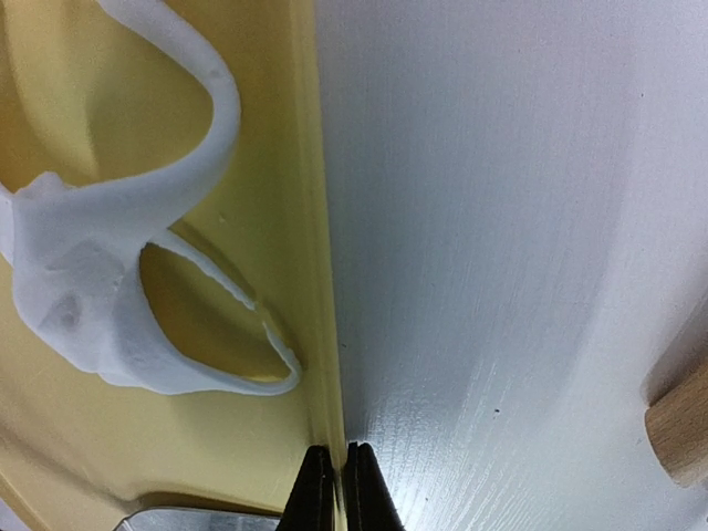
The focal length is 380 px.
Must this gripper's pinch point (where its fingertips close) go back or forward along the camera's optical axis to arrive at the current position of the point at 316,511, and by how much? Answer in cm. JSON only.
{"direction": "back", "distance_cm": 2.9}

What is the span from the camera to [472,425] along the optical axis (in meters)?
0.09

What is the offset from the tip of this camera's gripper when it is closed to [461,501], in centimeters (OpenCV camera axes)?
(3.6, 2.6, 1.2)

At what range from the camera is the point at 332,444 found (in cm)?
9.4

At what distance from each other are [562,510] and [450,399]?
90mm

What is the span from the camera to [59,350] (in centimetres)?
7.3

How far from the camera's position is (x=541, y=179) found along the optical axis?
0.06 metres

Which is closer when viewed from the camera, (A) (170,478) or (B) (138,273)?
(B) (138,273)

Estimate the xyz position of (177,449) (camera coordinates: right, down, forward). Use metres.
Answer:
(-0.052, 0.057, 0.101)

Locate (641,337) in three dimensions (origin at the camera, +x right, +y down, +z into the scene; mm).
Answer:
(77, 19, 77)

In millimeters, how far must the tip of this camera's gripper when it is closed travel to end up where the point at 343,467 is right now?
4

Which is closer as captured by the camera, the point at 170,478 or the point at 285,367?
the point at 285,367

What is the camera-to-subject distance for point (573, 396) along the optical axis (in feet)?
0.28

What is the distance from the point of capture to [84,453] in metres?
0.11

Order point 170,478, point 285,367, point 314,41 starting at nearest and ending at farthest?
point 314,41 → point 285,367 → point 170,478

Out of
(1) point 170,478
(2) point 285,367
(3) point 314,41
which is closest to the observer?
(3) point 314,41

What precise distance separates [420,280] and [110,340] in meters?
0.07

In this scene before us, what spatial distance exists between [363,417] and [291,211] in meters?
0.05

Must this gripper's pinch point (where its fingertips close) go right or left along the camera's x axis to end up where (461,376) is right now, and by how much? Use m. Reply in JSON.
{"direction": "right", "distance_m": 0.025}

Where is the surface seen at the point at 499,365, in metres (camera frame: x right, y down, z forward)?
(0.036, 0.023, 0.082)

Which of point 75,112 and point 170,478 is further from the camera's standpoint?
point 170,478

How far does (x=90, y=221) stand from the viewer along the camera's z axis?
6.3cm

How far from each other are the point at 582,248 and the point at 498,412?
0.153ft

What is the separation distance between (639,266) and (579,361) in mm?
28

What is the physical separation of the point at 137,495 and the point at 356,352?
0.387ft

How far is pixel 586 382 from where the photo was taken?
83 millimetres

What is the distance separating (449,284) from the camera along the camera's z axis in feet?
0.24
